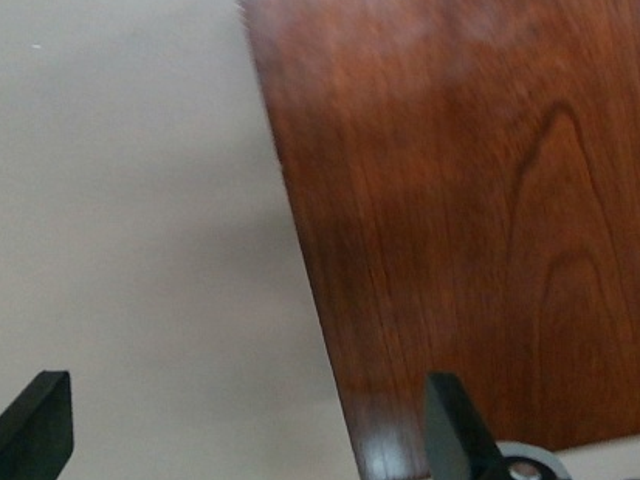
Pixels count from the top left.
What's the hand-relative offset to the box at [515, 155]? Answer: Right: 5.4 inches, up: 2.0 inches, forward: 6.8 inches.
